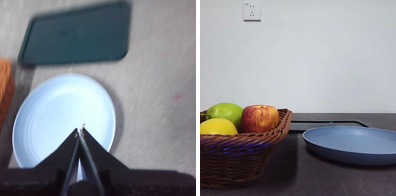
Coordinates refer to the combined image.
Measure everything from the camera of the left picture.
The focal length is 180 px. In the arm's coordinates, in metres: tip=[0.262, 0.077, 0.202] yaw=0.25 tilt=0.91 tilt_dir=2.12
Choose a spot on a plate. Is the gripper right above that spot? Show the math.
Plate: at (52, 106)
Going straight down, the gripper lands at: (123, 172)
Gap right in the image ≈ -0.132 m
Gap up in the image ≈ 0.130 m
Image right, in the arm's axes = (cos(yaw), sin(yaw)) = (cos(0.25), sin(0.25)) = (0.969, 0.247)
Image up, in the arm's axes = (-sin(yaw), cos(yaw)) = (-0.247, 0.969)
Move = gap right * image right + gap up * image up = -0.132 * (0.969, 0.247) + 0.130 * (-0.247, 0.969) = (-0.160, 0.093) m
Goal = tip + move = (0.262, 0.077) + (-0.160, 0.093) = (0.102, 0.170) m
Length of the move = sqrt((-0.160)^2 + 0.093^2) = 0.185 m
Lined up (within 0.02 m)? 0.185 >= 0.02, so no
